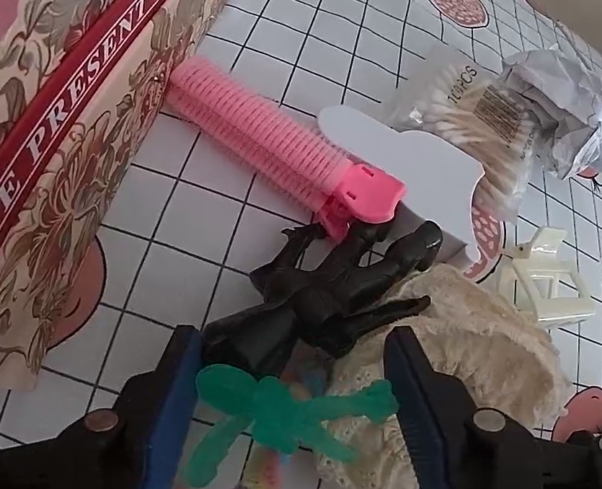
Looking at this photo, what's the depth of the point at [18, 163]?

7.3 centimetres

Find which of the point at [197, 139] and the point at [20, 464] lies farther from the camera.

the point at [197, 139]

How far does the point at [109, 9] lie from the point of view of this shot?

8.5 centimetres

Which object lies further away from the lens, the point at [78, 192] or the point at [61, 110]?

the point at [78, 192]

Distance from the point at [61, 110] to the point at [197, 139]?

10.2 centimetres

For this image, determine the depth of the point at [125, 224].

16.0 centimetres

